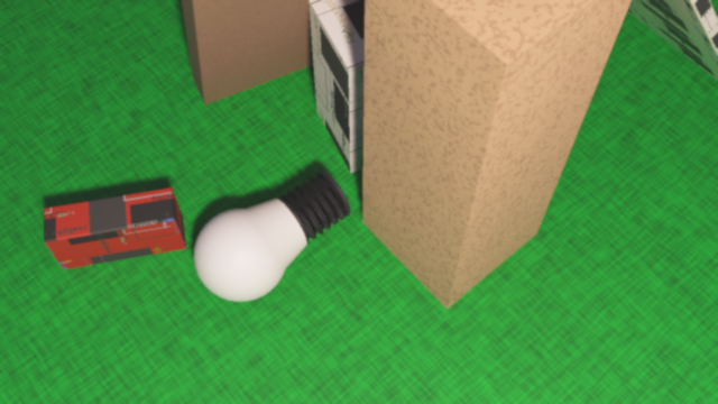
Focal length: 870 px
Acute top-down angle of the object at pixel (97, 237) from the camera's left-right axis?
roughly 11 degrees

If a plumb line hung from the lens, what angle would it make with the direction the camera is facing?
roughly 29 degrees

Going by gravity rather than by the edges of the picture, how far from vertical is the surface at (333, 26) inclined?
roughly 90 degrees

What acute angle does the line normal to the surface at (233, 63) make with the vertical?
roughly 71 degrees

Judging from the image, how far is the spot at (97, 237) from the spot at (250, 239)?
roughly 7.3 centimeters

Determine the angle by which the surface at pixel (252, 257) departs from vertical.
roughly 55 degrees

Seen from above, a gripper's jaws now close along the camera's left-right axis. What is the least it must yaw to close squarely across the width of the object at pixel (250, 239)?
roughly 53 degrees

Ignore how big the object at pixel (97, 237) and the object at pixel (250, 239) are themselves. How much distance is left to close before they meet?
roughly 1.1 centimeters

